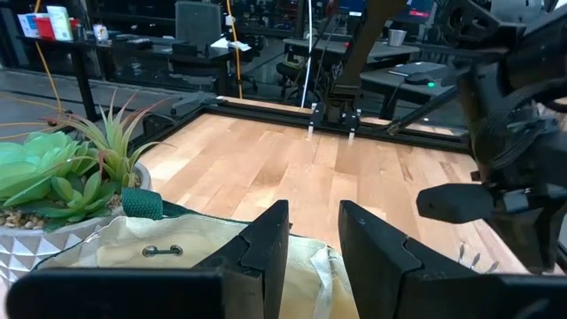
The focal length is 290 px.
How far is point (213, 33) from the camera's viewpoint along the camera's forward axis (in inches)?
85.52

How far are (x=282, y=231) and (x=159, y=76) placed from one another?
12.482ft

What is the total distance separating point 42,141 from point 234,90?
2.391 metres

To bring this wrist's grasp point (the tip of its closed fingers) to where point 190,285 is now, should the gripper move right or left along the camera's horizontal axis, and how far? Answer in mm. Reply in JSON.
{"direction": "left", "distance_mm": 22}

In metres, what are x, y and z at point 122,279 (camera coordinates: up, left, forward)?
(-0.014, 0.020, 0.035)

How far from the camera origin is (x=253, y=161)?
597mm

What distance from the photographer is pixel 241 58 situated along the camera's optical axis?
2464 mm

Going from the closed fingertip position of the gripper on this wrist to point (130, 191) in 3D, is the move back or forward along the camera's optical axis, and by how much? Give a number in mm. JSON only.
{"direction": "forward", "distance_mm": 99}

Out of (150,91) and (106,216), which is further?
(150,91)

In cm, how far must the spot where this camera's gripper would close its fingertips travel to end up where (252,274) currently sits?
5.7

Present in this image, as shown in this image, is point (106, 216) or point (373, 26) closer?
point (106, 216)

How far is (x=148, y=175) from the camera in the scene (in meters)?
0.299

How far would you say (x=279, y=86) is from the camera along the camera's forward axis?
11.137 feet

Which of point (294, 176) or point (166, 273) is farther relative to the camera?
point (294, 176)

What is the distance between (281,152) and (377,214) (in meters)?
0.261

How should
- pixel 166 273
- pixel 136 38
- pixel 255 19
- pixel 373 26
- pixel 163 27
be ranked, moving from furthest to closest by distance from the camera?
pixel 163 27 → pixel 255 19 → pixel 136 38 → pixel 373 26 → pixel 166 273

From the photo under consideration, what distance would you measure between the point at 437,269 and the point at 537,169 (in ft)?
0.839

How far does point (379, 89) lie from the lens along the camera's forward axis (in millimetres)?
1135

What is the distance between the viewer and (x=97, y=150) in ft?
0.852

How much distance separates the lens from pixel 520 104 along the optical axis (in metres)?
0.241

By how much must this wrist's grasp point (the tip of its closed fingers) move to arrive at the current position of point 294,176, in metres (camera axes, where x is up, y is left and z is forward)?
(-0.008, -0.006, 0.451)

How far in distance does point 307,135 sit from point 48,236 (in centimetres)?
60.2

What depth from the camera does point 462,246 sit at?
422mm

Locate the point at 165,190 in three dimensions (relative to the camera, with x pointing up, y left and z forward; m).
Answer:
(-0.046, 0.204, 0.483)

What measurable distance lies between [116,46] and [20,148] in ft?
6.905

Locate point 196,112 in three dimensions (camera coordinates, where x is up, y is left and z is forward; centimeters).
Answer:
(13.8, 24.5, 78.1)

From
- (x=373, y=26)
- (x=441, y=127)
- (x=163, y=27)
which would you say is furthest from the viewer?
(x=163, y=27)
